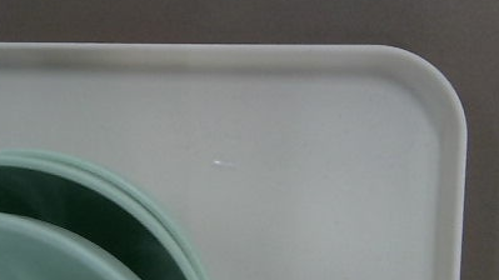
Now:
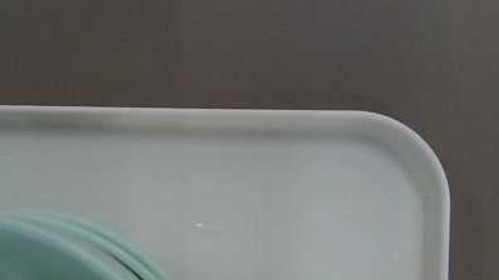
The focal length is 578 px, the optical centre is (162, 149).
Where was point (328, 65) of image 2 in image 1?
[347, 2]
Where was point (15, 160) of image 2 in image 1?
[33, 99]
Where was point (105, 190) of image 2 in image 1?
[123, 129]
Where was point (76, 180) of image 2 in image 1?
[94, 119]
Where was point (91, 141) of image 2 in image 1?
[109, 80]
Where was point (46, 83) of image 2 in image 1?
[64, 22]
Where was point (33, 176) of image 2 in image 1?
[51, 115]
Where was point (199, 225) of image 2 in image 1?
[216, 163]
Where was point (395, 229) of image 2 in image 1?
[411, 165]
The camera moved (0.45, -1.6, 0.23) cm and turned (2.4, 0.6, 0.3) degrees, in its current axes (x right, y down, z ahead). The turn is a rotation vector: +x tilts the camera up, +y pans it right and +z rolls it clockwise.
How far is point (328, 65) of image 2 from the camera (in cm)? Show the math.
Match in image 1: (347, 2)
Lens distortion: small
Without the rotation = (347, 2) rotated by (-2.4, -0.6, -0.3) degrees = (338, 27)
Parallax in y = 27 - 65 = -38 px
Pixels from centre = 27 - 149 = -122 px
Depth = (focal length · move down - pixels from centre · move ahead) / parallax = (578 · (-1.6) - (-122) · 0.23) / (-38) = (-924.8 - (-28.06)) / (-38) = -896.74 / (-38) = 23.6 cm
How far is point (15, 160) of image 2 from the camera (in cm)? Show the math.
Match in image 1: (33, 99)
Lens distortion: small
Without the rotation = (33, 99) rotated by (-2.4, -0.6, -0.3) degrees = (27, 124)
Parallax in y = 124 - 160 = -36 px
Pixels from centre = 124 - 149 = -25 px
Depth = (focal length · move down - pixels from centre · move ahead) / parallax = (578 · (-1.6) - (-25) · 0.23) / (-36) = (-924.8 - (-5.75)) / (-36) = -919.05 / (-36) = 25.5 cm
